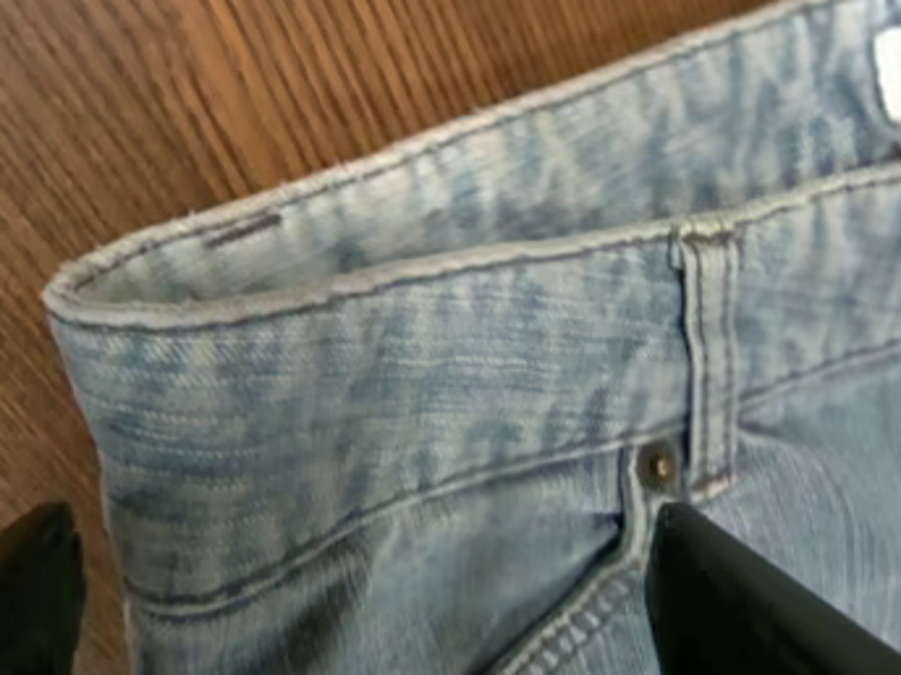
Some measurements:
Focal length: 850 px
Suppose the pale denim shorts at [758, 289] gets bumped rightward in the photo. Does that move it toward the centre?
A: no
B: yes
A
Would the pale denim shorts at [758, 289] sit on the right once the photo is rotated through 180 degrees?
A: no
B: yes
A
